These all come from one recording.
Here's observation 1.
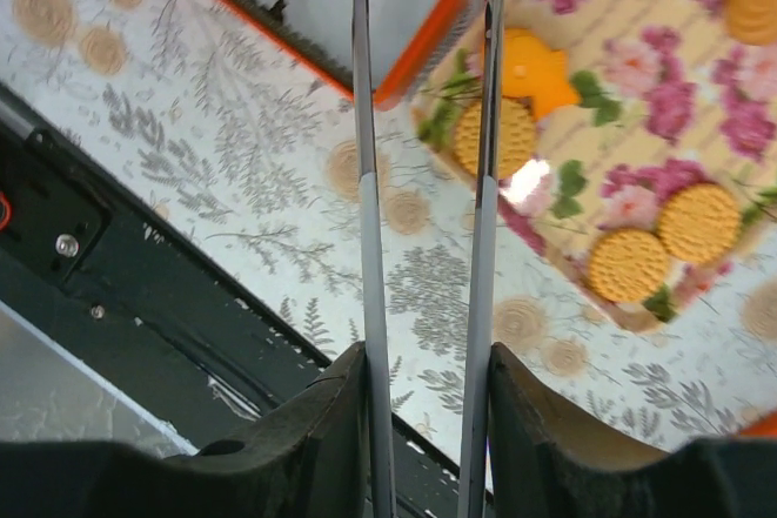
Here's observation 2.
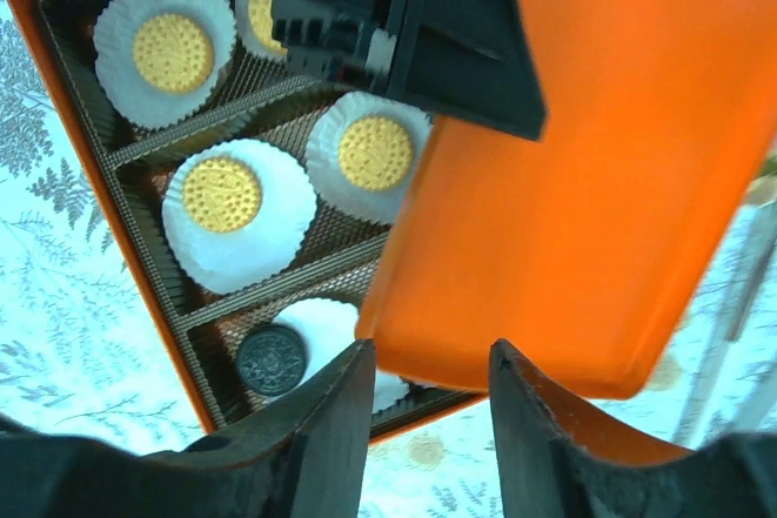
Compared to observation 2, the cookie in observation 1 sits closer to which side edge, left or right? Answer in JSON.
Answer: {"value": "right"}
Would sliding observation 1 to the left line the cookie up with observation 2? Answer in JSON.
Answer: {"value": "yes"}
